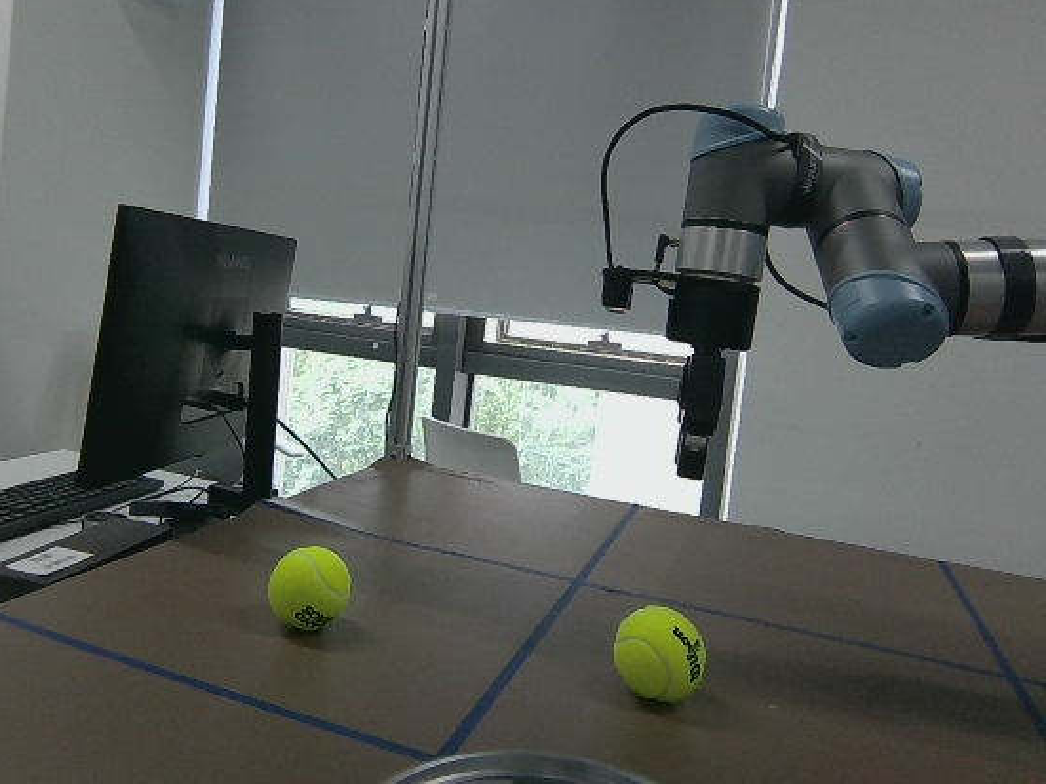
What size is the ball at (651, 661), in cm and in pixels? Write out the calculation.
Real span ≈ 6.8 cm
Endpoints: (628, 685), (691, 622)
Span in pixels = √((691 - 628)² + (685 - 622)²) = 89 px
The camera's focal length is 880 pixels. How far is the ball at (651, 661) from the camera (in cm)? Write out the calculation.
Depth = focal length × real span / span in pixels = 880 × 6.8 / 89 = 67.2 cm
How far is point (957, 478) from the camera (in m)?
2.149
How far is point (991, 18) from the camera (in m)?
2.126
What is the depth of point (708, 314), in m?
0.740
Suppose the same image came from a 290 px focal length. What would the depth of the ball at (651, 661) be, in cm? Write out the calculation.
Depth = focal length × real span / span in pixels = 290 × 6.8 / 89 = 22.2 cm
